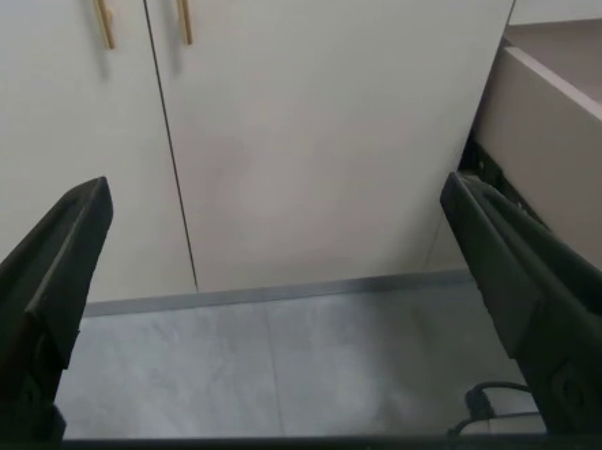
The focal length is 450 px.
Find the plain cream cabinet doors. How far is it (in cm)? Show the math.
Pixel: (330, 123)
Edges: (170, 125), (469, 125)
Size in the image = 469 - 170 = 299 px
True size ≈ 39.0 cm
Depth = focal length × true size / size in the image = 450 × 39.0 / 299 = 58.7 cm
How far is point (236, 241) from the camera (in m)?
0.690
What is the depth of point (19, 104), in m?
0.504
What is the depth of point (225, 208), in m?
0.644
